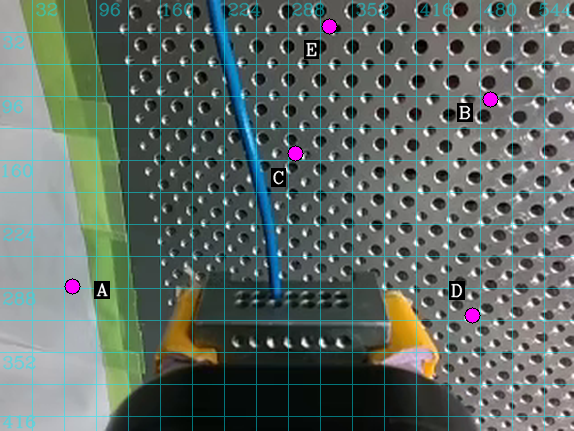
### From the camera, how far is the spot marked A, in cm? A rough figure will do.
49

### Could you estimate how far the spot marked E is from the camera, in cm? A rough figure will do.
33

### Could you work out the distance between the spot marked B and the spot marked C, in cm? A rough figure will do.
13

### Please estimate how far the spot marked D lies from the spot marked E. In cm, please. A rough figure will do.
23

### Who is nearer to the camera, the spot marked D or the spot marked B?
spot marked B

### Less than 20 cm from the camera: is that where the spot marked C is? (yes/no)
No.

